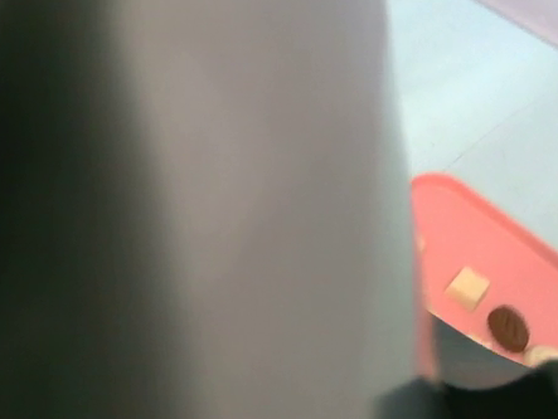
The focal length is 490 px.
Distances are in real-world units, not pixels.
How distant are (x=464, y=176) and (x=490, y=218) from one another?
5.4cm

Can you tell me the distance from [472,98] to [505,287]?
24.0 centimetres

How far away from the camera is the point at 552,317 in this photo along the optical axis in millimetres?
363

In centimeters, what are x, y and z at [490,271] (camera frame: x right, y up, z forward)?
(17.3, -5.0, 38.8)

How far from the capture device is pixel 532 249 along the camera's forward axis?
0.401 m

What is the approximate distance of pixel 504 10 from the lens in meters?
0.649

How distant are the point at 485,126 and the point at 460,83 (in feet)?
0.233

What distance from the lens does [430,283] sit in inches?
15.03

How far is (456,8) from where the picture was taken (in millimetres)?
647

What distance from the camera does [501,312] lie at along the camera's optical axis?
364 mm

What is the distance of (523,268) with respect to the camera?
0.390 metres

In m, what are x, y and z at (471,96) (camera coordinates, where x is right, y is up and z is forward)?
(0.214, 0.126, 0.532)

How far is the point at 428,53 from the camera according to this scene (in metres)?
0.579

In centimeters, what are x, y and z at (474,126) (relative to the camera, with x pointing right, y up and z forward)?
(20.4, 8.7, 50.1)

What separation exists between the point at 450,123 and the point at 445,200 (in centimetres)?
11.1

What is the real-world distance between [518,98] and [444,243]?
0.236 m

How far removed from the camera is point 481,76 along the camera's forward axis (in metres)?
0.556
